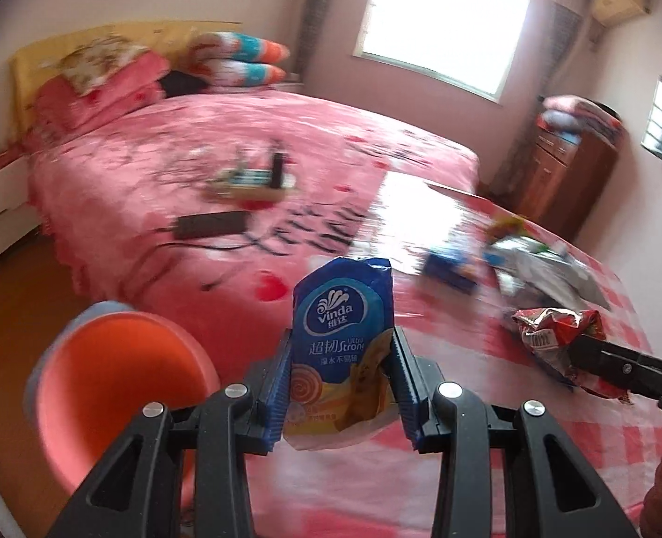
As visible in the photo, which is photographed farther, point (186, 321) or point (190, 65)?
point (190, 65)

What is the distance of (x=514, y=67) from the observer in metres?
1.634

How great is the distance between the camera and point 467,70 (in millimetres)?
1933

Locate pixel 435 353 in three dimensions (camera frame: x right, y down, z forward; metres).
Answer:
(0.089, 0.073, 0.227)

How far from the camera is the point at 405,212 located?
0.414 meters

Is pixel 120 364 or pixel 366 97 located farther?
pixel 366 97

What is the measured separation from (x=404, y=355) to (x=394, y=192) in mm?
407

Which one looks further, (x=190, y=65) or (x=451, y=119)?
(x=451, y=119)

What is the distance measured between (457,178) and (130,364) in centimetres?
102.9

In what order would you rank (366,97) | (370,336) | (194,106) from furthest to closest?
(366,97), (194,106), (370,336)

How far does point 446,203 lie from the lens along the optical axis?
1.554 feet

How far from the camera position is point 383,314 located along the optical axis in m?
0.114

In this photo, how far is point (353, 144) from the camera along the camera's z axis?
93.8cm

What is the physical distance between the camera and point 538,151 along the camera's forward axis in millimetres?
1624

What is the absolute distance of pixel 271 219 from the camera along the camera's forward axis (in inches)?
20.12

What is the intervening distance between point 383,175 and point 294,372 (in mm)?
728

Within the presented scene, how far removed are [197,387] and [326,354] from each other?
23.5 centimetres

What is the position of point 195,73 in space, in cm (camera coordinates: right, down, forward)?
(-92.7, -129.7, 143.5)

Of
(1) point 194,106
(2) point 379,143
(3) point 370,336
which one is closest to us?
(3) point 370,336

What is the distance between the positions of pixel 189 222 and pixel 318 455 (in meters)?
0.439

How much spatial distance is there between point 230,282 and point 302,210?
0.242 m

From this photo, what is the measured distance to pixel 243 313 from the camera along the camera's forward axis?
1.102 ft

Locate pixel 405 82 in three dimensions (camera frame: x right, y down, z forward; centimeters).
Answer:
(67.9, -173.5, 219.5)
